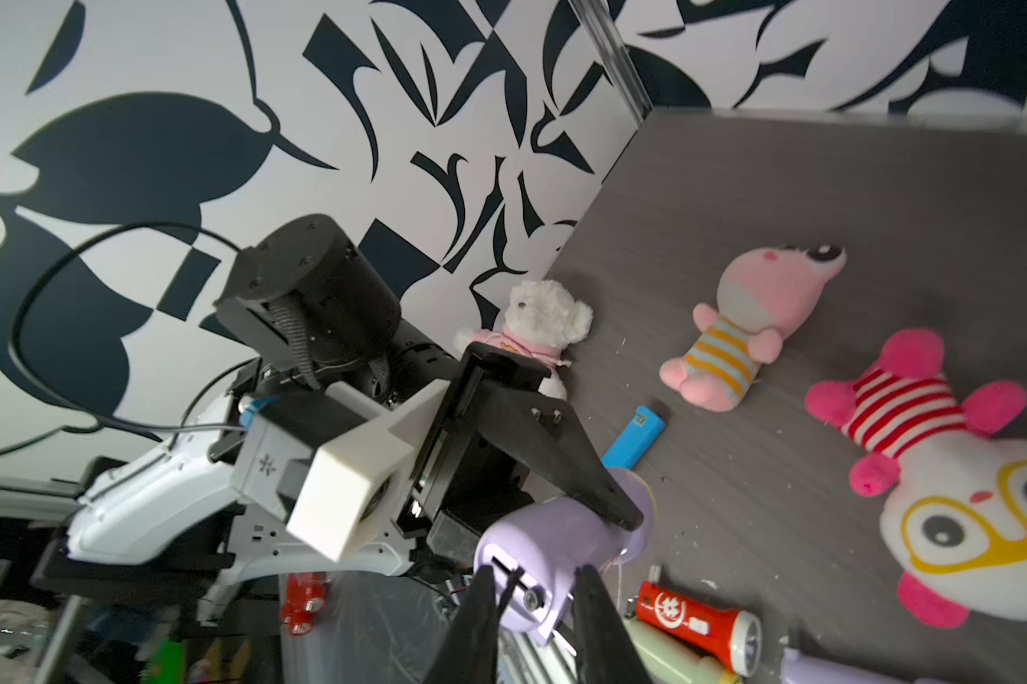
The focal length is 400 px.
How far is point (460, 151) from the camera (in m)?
0.659
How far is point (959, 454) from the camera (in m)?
0.289
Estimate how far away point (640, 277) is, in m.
0.630
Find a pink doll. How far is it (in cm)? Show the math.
Pixel: (772, 281)
Edges: (717, 289), (783, 339)
Size in pixels = √((783 - 717)² + (339 - 289)²) = 83 px
True size ≈ 9.1 cm
Distance from the camera = focal length · true size / size in pixels = 400 · 9.1 / 83 = 43.9 cm
